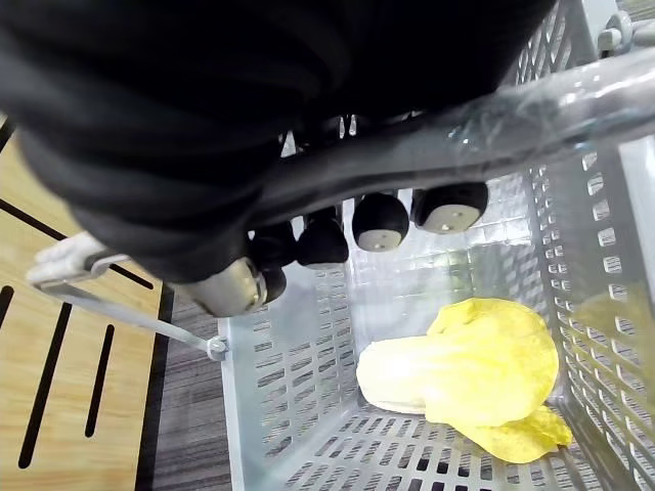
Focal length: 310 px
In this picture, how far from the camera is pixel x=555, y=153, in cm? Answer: 6.1 cm.
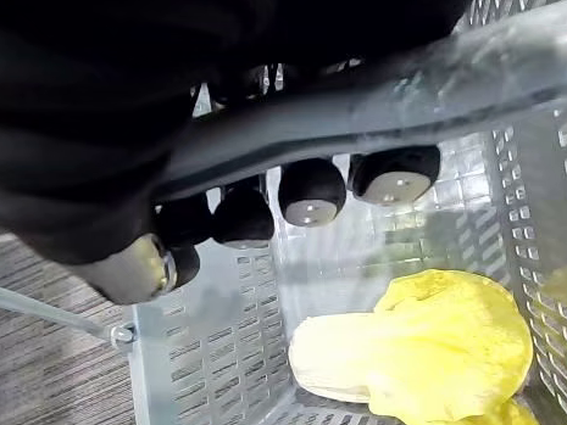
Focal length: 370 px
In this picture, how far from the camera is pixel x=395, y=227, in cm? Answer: 33.6 cm.
